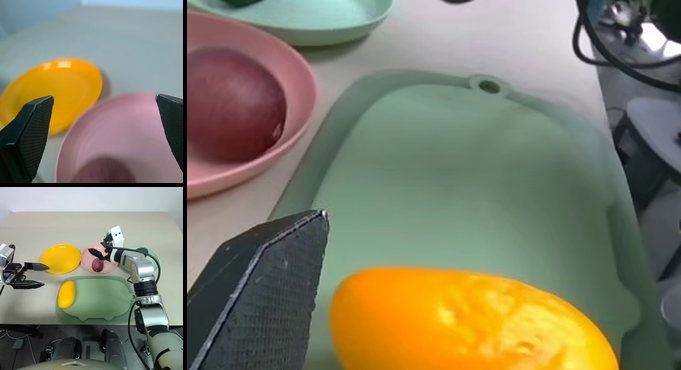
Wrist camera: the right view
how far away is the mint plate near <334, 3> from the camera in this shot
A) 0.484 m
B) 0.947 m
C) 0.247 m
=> A
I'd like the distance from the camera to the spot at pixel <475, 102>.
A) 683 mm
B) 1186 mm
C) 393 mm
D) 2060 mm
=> C
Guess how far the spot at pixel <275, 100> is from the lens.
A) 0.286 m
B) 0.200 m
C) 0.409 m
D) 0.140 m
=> A
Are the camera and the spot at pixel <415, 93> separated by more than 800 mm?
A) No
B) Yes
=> A
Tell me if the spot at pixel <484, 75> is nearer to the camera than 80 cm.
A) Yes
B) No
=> A
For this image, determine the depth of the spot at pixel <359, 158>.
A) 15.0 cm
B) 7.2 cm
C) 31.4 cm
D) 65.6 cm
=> C
